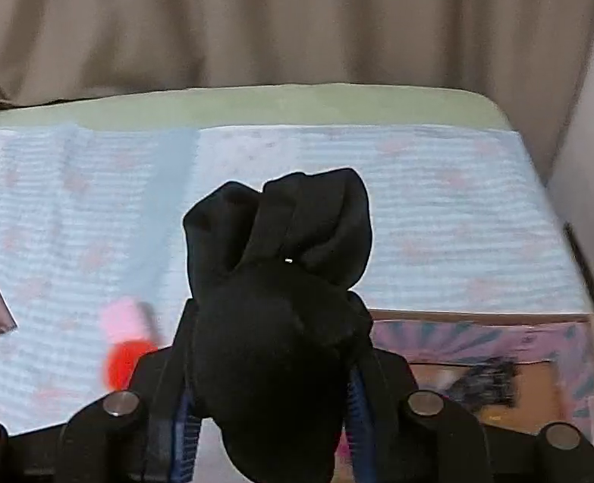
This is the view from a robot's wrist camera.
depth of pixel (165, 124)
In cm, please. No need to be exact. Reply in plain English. It's 81 centimetres away.
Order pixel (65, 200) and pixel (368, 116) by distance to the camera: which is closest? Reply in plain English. Pixel (65, 200) is closest.
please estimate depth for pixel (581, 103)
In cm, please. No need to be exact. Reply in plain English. Roughly 75 centimetres from the viewpoint.
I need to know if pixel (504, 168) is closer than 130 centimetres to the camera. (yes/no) Yes.
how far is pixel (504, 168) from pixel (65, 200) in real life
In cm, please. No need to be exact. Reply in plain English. Roughly 70 centimetres in a straight line.
